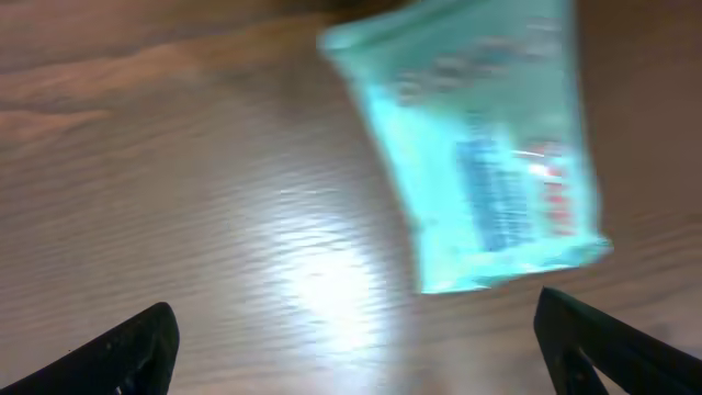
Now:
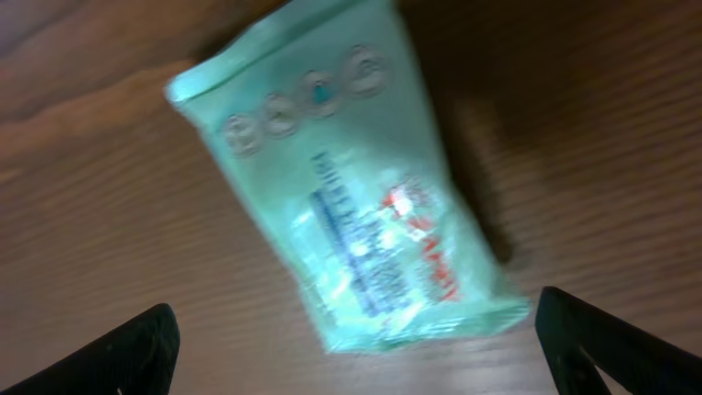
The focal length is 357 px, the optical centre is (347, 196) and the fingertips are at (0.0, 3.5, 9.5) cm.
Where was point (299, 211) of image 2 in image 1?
[440, 158]
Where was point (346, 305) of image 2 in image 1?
[462, 245]
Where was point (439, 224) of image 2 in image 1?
[570, 172]
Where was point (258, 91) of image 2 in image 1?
[428, 49]
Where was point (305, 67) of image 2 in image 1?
[483, 31]
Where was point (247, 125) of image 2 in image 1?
[412, 78]
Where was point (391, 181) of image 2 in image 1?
[535, 136]
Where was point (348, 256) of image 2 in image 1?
[479, 198]
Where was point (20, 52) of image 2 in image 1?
out of view
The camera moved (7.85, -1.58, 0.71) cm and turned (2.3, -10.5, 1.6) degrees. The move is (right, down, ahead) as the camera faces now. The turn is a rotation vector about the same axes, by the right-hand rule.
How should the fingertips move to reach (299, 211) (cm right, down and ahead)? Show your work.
Match in image 1: (440, 158)
Lens distortion: small
Corrected for the turn = (440, 158) rotated by (-2.3, 10.5, -1.6) degrees = (513, 167)
Disparity in x = 513 - 299 = 214 px
Pixels from centre = 513 - 347 = 166 px
Depth = (focal length × move right - pixels from centre × move ahead) / disparity = (357 × 7.85 - 166 × 0.71) / 214 = (2802.45 - 117.86) / 214 = 2684.59 / 214 = 12.5 cm
Right of the camera = (x - centre x) × depth / focal length = (299 - 347) × 12.5 / 357 = -1.7 cm
Down from the camera = (y - centre y) × depth / focal length = (211 - 196) × 12.5 / 357 = 0.5 cm
From the fingertips = (right, down, depth) - fingertips = (-1.7, 0.5, 12.5) - (0.0, 3.5, 9.5) = (-1.7, -3.0, 3.0) cm
Between the fingers? no
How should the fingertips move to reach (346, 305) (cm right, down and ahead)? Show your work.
Match in image 1: (462, 245)
Lens distortion: small
Corrected for the turn = (462, 245) rotated by (-2.3, 10.5, -1.6) degrees = (542, 260)
Disparity in x = 542 - 346 = 196 px
Pixels from centre = 542 - 347 = 195 px
Depth = (focal length × move right - pixels from centre × move ahead) / disparity = (357 × 7.85 - 195 × 0.71) / 196 = (2802.45 - 138.45) / 196 = 2664 / 196 = 13.6 cm
Right of the camera = (x - centre x) × depth / focal length = (346 - 347) × 13.6 / 357 = 0.0 cm
Down from the camera = (y - centre y) × depth / focal length = (305 - 196) × 13.6 / 357 = 4.2 cm
From the fingertips = (right, down, depth) - fingertips = (0.0, 4.2, 13.6) - (0.0, 3.5, 9.5) = (0.0, 0.7, 4.1) cm
Between the fingers? no
